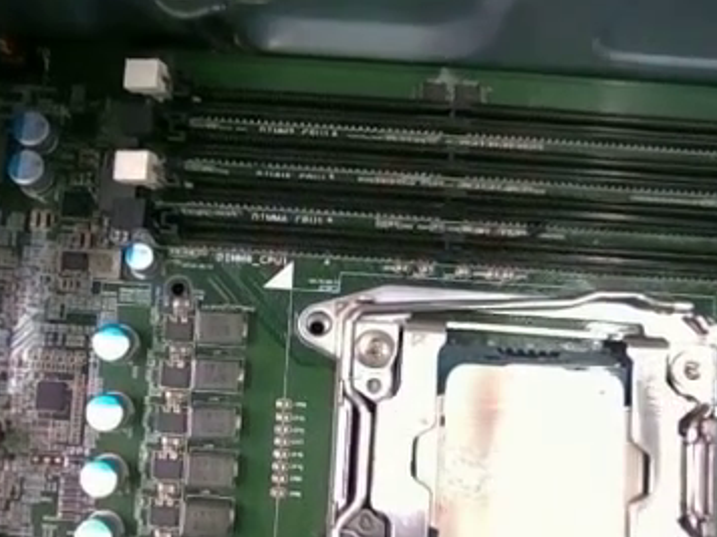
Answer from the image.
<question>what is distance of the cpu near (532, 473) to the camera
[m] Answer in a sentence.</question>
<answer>I'd estimate 0.173 meters.</answer>
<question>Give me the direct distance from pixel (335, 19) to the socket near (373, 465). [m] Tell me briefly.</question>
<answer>Approximately 0.099 meters.</answer>
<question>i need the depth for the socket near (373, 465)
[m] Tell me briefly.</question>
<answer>0.173 meters.</answer>
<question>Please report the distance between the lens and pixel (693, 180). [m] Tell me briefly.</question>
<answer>Maybe 0.192 meters.</answer>
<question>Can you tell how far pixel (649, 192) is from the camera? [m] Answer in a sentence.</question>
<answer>Pixel (649, 192) sits about 0.192 meters away.</answer>
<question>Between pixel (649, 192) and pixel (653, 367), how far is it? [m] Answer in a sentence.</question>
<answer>It comes to 0.041 meters.</answer>
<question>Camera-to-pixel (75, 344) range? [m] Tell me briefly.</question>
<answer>Around 0.176 meters.</answer>
